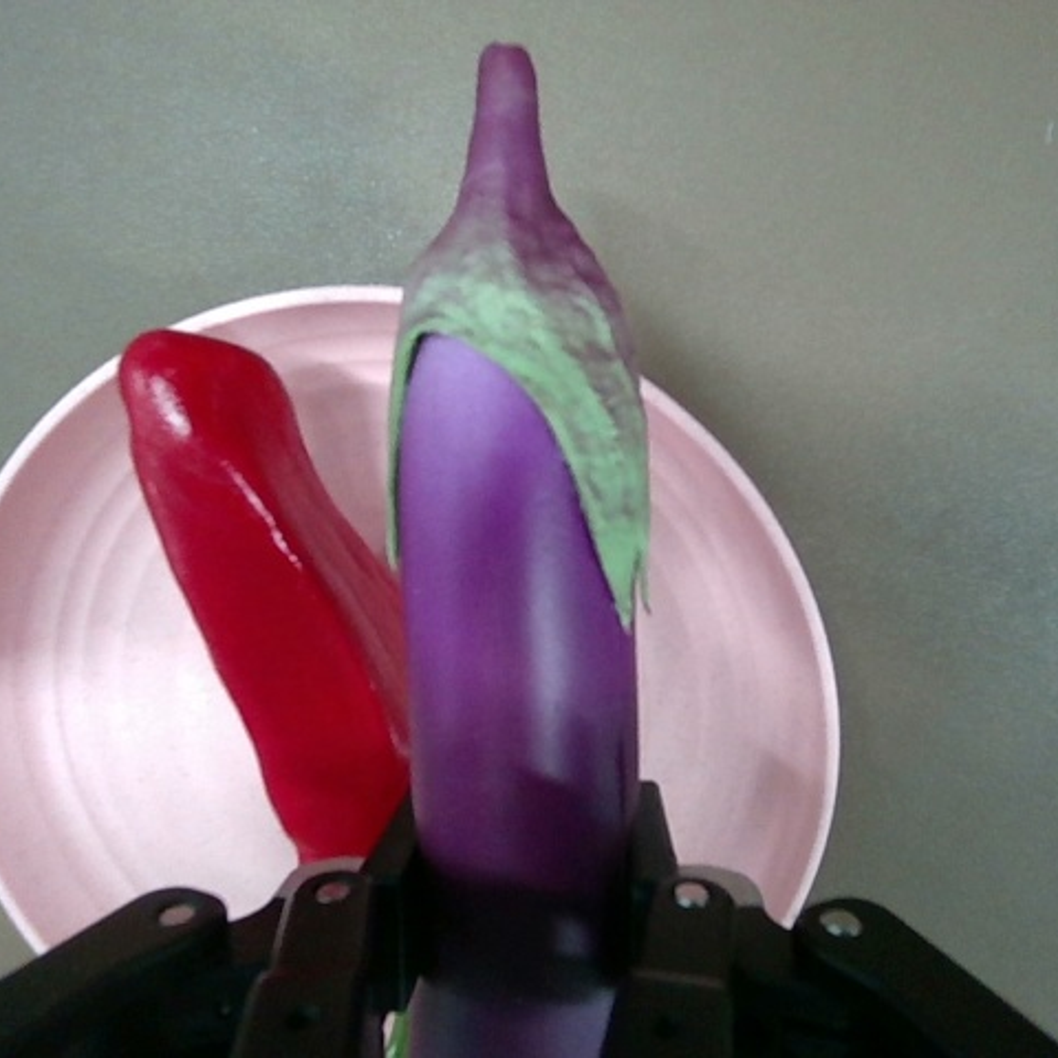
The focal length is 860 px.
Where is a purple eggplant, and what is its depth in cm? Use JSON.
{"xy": [519, 523], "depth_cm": 10.6}
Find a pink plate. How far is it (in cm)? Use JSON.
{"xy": [102, 765], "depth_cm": 20.9}
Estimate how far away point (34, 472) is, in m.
0.18
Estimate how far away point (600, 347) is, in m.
0.11
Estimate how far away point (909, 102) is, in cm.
18.0
